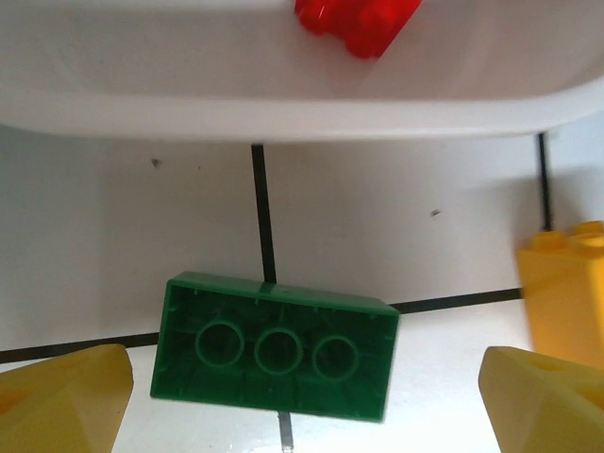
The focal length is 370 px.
Input: Drawing a vertical divider line midway between the red lego at (360, 19) and the yellow lego at (567, 283), which side of it is the red lego at (360, 19) on, right or left?
a: right
b: left
Output: b
Input: After a left-right flip of the picture, where would the green lego at (274, 348) sit relative to the yellow lego at (567, 283): left or right?
a: right
b: left
Output: a
Input: Reading the image line by line, starting at the top like a page of text, which of the red lego at (360, 19) or the green lego at (274, 348) comes earlier?
a: the red lego
b: the green lego
Output: a
Input: With pixel rows counted downward from the top edge, which has the smaller row number, the yellow lego at (567, 283) or the red lego at (360, 19)?
a: the red lego
b: the yellow lego
Output: a
